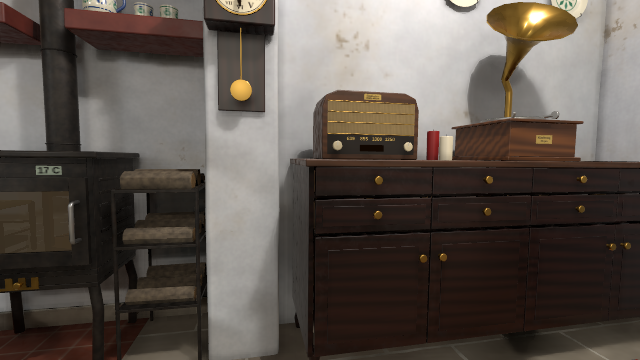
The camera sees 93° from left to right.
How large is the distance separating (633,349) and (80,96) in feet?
9.306

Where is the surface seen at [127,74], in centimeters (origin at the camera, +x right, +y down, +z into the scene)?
(-95.5, -52.4, 151.7)

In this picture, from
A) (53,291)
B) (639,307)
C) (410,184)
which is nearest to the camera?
(410,184)

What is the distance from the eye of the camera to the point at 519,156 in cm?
124.9

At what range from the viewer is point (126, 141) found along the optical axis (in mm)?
1540

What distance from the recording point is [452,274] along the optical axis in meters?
1.155

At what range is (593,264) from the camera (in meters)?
1.290

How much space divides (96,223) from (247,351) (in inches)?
31.14

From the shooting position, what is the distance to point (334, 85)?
1.530 metres

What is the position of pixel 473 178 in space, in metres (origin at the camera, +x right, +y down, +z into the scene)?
(0.576, -0.006, 1.148)

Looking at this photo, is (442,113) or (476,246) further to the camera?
(442,113)

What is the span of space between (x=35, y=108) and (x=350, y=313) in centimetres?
170.9

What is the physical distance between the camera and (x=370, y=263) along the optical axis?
1.084 m

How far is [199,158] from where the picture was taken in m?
1.613

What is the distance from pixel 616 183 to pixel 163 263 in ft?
7.045

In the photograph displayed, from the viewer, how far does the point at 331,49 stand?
4.969 feet

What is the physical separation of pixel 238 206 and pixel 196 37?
760mm

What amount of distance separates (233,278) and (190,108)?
900mm

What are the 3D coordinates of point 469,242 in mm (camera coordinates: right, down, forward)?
(570, 238, 1165)

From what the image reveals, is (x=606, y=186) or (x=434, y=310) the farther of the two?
(x=606, y=186)

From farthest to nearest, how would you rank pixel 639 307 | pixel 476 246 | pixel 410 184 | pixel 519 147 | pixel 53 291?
pixel 53 291 → pixel 639 307 → pixel 519 147 → pixel 476 246 → pixel 410 184

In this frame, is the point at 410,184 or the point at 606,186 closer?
the point at 410,184

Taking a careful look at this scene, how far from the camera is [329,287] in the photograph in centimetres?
106.0
